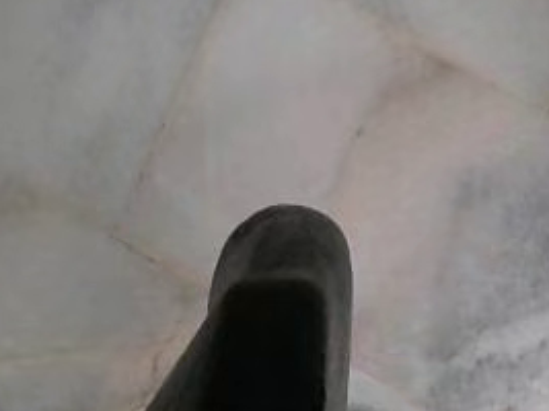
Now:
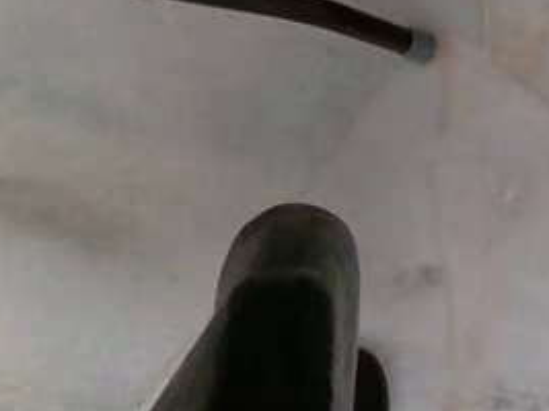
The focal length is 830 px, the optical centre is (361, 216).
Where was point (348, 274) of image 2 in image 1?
on the gripper
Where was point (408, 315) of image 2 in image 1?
out of view
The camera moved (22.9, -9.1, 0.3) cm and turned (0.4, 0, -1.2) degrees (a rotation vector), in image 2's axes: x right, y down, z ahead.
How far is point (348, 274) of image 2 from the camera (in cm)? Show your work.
Match in image 1: it moves with the camera, so can't triangulate
Depth by eye ≈ 9.2 cm
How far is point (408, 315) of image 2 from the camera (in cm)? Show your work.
Match in image 1: out of view, so can't triangulate
Depth by eye ≈ 65.1 cm
